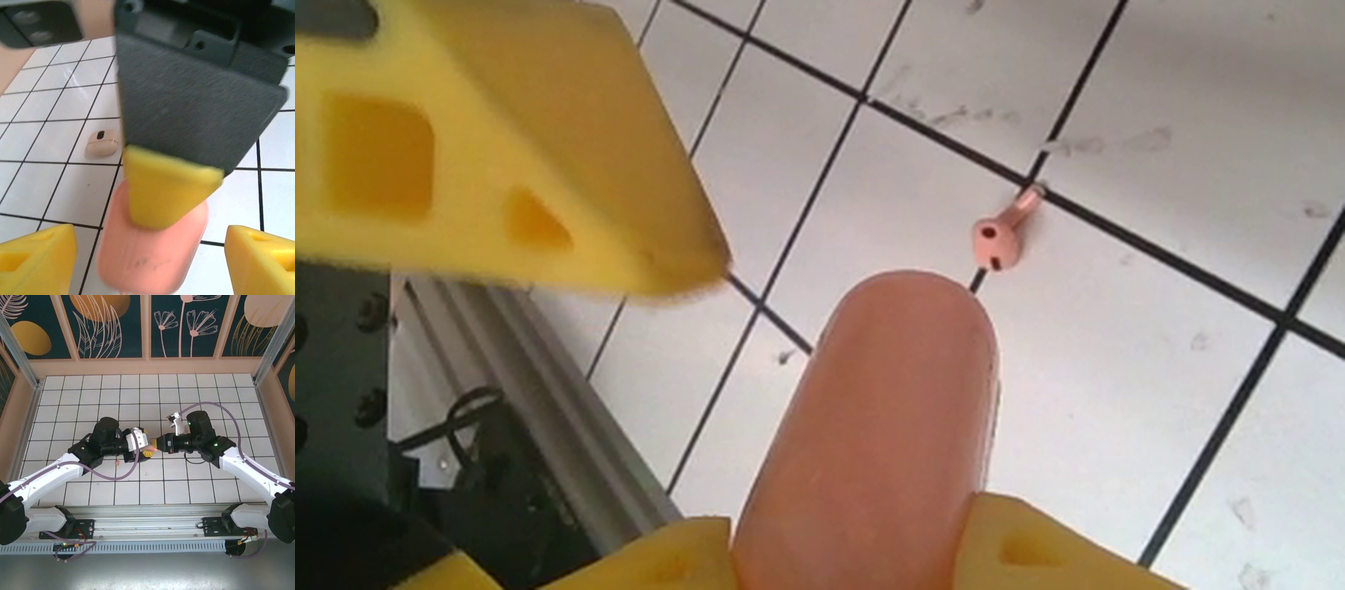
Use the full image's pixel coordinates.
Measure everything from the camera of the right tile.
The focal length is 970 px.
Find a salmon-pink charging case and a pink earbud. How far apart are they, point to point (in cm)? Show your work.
Salmon-pink charging case: pixel (869, 375), depth ≈ 9.8 cm
Pink earbud: pixel (1006, 232), depth ≈ 32.1 cm
Difference in the image plane ≈ 5.8 cm
Depth difference = 32.1 − 9.8 = 22.3 cm
Distance = √(difference in the image plane² + depth difference²) = √(5.8² + 22.3²) = 23.0 cm
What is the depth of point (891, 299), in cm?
10.9
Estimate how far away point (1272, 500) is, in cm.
25.1
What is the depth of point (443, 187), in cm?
8.6
